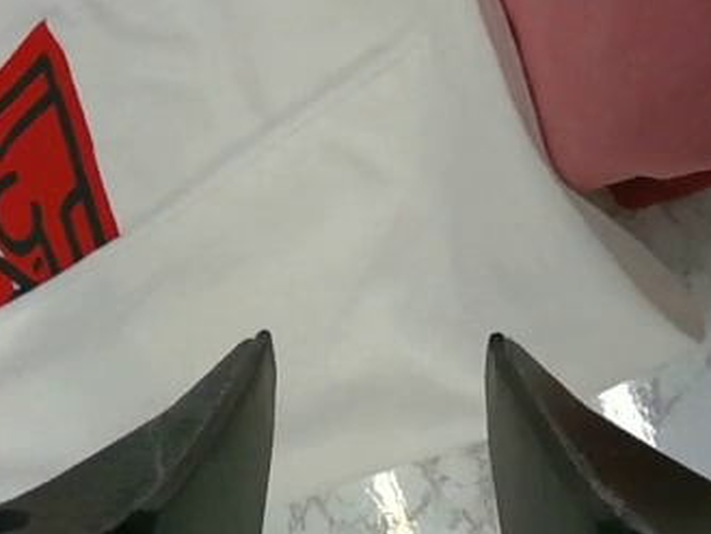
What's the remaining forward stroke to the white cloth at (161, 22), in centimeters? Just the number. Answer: 21
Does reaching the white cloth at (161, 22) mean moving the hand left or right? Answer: left
